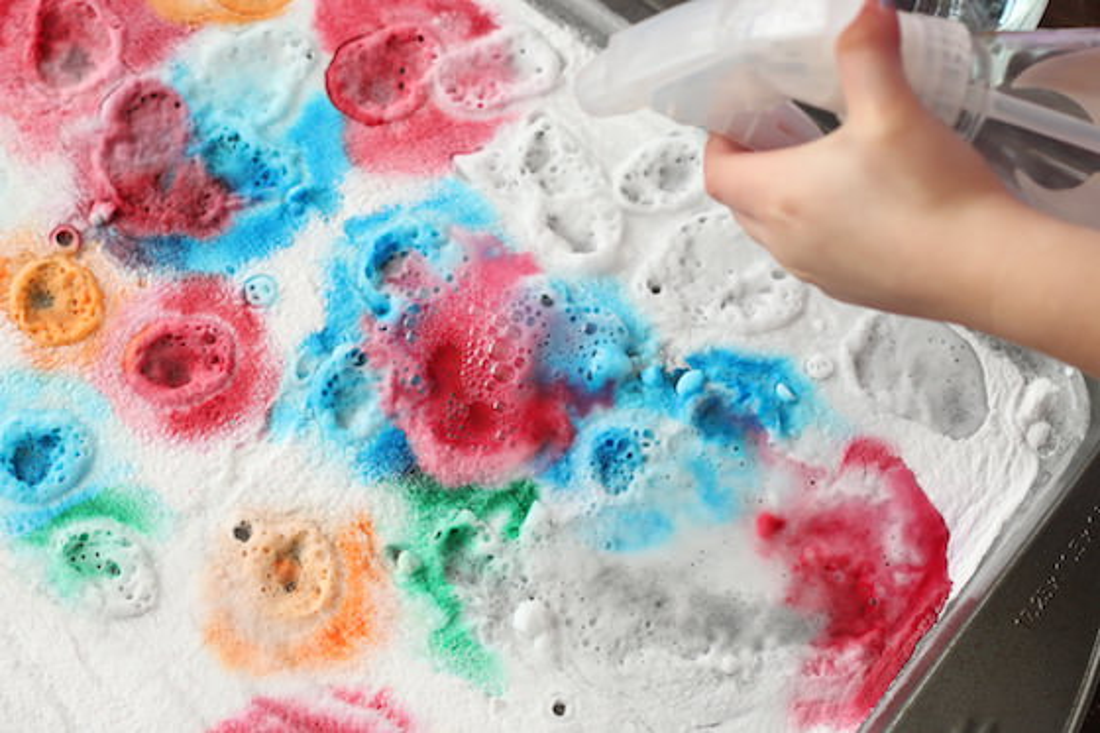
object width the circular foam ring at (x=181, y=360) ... 4 centimetres.
